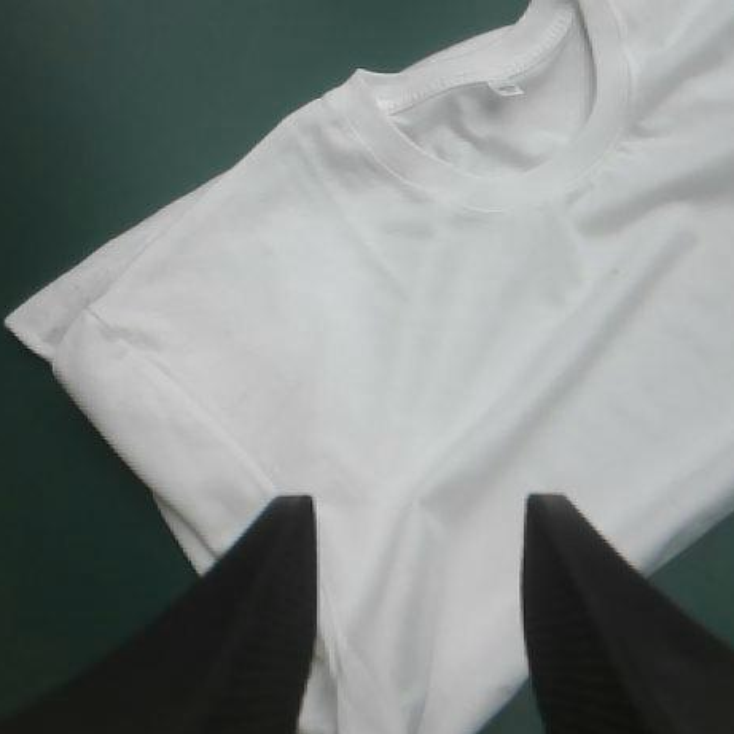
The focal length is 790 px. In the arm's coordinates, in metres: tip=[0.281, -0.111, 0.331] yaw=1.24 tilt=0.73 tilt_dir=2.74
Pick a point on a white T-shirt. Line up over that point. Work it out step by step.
White T-shirt: at (601, 255)
Spot straight below the gripper: (396, 613)
Error right in the image ≈ 0.115 m
Error up in the image ≈ 0.182 m
Image right, in the arm's axes = (cos(yaw), sin(yaw)) = (cos(1.24), sin(1.24)) = (0.325, 0.946)
Image up, in the arm's axes = (-sin(yaw), cos(yaw)) = (-0.946, 0.325)
Move = error right · image right + error up · image up = 0.115 · (0.325, 0.946) + 0.182 · (-0.946, 0.325) = (-0.135, 0.168) m
New position = tip + move = (0.281, -0.111) + (-0.135, 0.168) = (0.146, 0.057) m
Length of the move = √((-0.135)² + 0.168²) = 0.216 m
Lined up to begin with (within 0.02 m)? 0.216 ≥ 0.02, so no
